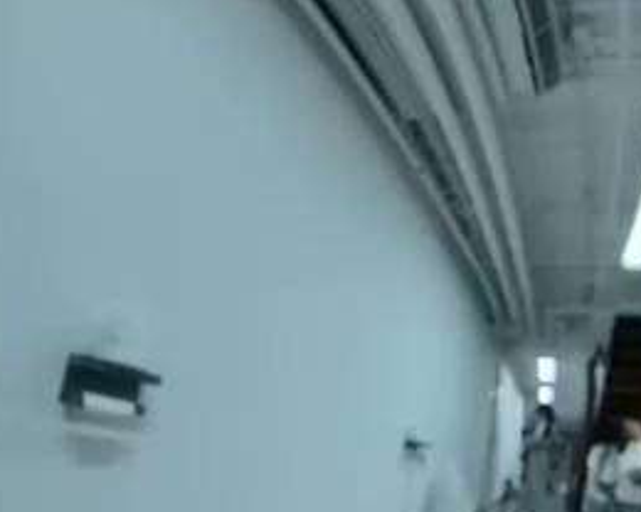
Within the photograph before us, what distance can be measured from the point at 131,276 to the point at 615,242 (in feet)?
10.419

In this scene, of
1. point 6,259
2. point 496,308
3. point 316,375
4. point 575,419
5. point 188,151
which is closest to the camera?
point 6,259

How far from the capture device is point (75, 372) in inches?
25.09

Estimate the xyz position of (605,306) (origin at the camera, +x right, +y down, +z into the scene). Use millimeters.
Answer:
(2790, 335, 3113)

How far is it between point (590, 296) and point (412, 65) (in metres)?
3.089

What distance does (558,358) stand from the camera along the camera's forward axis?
4.727m

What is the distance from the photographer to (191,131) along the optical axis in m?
0.966

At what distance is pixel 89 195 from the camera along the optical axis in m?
0.731

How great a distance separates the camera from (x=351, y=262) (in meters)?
1.541

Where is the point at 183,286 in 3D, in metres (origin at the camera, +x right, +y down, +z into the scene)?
(-0.333, 0.065, 0.891)

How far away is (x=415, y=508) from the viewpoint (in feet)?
6.429

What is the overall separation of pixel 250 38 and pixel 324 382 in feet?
3.898

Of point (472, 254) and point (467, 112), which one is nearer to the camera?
point (467, 112)

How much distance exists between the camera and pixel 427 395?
7.188 ft

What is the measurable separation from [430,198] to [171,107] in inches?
70.83

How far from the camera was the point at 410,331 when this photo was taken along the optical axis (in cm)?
200.5

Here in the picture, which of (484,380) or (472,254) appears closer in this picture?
(472,254)
